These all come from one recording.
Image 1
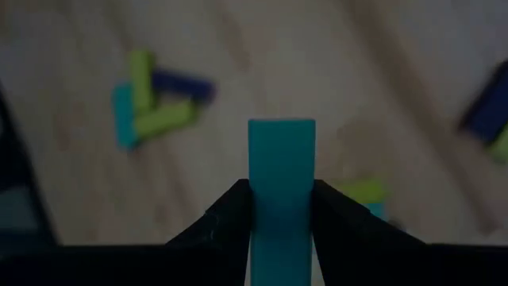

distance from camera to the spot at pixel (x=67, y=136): 34.1 centimetres
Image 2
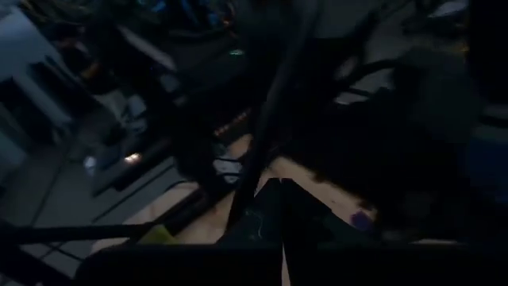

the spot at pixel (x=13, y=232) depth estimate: 45.0 centimetres
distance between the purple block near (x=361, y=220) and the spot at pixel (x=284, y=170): 21.5 centimetres
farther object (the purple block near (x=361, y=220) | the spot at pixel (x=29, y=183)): the spot at pixel (x=29, y=183)
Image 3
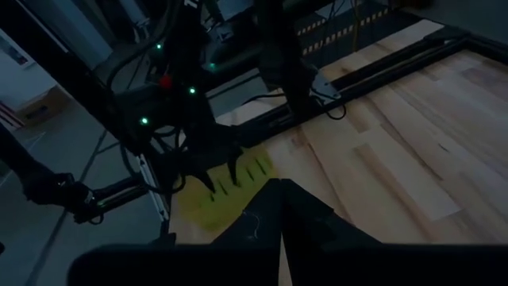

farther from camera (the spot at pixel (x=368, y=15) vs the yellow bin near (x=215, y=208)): the spot at pixel (x=368, y=15)
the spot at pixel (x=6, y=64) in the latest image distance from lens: 415.8 centimetres
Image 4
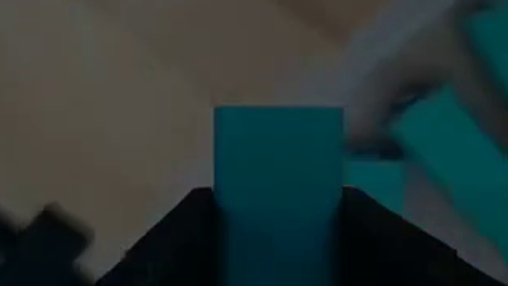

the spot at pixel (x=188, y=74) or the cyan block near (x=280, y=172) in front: the cyan block near (x=280, y=172)
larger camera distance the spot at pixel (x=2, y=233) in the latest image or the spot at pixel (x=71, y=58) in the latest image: the spot at pixel (x=2, y=233) in the latest image
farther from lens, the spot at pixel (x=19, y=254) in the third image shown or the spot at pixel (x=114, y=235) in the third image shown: the spot at pixel (x=19, y=254) in the third image shown
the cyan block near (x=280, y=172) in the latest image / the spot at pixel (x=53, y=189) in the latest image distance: 16.7 centimetres
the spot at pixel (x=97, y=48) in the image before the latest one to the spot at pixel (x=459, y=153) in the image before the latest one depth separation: 458.5 centimetres
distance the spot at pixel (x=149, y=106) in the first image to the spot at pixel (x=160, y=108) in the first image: 1.4 centimetres
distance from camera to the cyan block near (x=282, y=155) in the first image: 9.5 centimetres
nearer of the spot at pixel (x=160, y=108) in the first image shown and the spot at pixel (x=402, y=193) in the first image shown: the spot at pixel (x=402, y=193) in the first image shown
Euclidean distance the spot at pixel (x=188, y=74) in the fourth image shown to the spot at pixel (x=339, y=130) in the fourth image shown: 12.1 centimetres
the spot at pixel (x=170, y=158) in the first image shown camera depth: 30.8 centimetres
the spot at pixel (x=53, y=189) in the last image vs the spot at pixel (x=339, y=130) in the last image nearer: the spot at pixel (x=339, y=130) in the last image
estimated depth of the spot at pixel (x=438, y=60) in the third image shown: 55.5 centimetres
